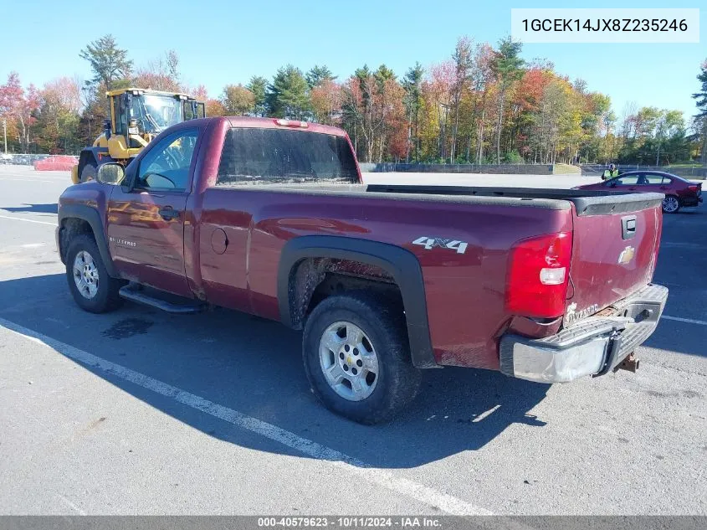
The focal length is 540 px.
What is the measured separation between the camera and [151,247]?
480cm

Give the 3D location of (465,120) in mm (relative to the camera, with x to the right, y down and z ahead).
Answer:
(16021, -20684, 77000)

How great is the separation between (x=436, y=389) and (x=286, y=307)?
1.31 m

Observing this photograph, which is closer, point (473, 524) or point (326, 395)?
point (473, 524)

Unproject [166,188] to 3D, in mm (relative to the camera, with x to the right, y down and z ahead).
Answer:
(-1623, -662, 4688)

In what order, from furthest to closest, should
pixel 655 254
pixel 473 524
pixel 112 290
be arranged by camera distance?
1. pixel 112 290
2. pixel 655 254
3. pixel 473 524

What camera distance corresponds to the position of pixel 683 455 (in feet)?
10.6

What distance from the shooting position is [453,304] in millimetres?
3000

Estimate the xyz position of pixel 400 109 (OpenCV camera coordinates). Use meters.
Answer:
(6.58, -21.84, 75.62)

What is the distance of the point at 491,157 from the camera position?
73.9 meters

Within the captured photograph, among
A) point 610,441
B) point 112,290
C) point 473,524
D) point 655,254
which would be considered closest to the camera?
point 473,524

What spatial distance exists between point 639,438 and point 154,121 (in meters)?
14.6

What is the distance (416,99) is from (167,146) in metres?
77.2

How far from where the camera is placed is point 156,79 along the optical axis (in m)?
67.3

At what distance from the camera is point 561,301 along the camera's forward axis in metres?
2.82

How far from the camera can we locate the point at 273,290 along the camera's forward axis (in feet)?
12.8

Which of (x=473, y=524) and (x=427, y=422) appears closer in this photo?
(x=473, y=524)

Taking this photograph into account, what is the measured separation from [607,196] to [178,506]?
9.83ft

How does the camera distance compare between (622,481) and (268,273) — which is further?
(268,273)

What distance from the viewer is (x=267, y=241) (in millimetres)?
3852

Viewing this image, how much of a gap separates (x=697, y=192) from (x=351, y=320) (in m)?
19.6

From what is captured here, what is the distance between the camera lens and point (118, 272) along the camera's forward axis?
5.39 m

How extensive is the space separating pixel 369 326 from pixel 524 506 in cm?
130
